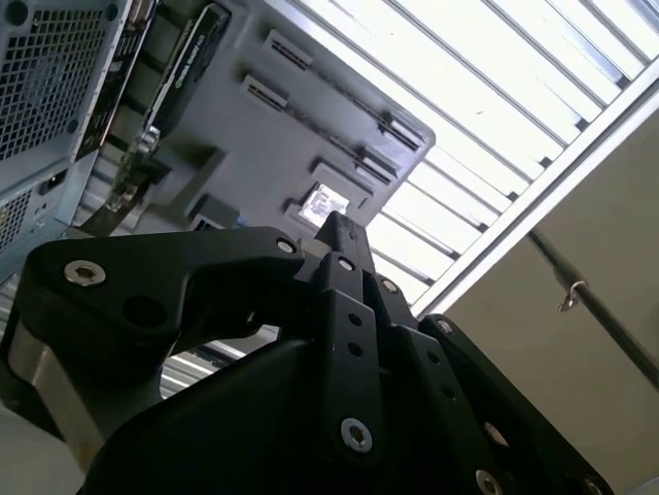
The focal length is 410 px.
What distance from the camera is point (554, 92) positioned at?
332 mm

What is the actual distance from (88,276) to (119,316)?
0.011 metres

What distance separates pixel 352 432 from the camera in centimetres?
6.5

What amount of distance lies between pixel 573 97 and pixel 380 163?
0.167 meters

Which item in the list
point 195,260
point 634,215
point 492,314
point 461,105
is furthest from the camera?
point 492,314

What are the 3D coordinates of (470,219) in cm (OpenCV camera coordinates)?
(13.7, -2.7, 39.3)

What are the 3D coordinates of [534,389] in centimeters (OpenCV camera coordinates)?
(82.0, 56.6, 160.6)

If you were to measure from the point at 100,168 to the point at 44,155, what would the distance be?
10.8cm

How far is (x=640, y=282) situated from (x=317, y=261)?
4.563 feet

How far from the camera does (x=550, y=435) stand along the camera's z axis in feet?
0.282

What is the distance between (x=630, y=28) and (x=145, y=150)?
0.372 metres

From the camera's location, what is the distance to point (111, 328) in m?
0.064

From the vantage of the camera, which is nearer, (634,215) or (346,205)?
(346,205)

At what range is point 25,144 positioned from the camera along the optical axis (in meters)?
0.236

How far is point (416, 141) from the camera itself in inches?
13.48

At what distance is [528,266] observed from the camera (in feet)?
4.226

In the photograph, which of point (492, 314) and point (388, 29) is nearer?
point (388, 29)

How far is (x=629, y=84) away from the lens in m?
0.327

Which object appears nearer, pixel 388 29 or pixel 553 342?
pixel 388 29

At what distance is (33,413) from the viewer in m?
0.074

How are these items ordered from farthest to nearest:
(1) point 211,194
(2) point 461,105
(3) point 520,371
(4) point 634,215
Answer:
(3) point 520,371 → (4) point 634,215 → (1) point 211,194 → (2) point 461,105

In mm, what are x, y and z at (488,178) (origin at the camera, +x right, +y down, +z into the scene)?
(146, -62, 371)

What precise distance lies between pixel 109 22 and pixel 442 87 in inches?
9.53
